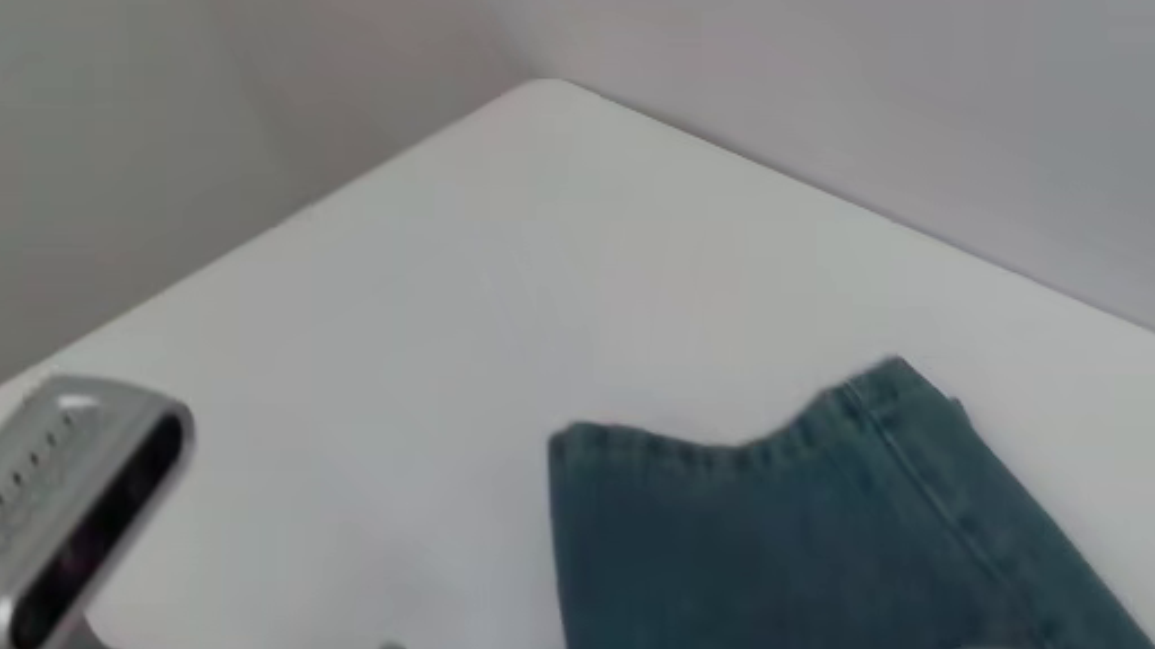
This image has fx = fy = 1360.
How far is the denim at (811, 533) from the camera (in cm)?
54.0
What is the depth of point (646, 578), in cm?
54.0
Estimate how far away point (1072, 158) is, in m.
0.549
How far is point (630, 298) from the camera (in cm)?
70.2
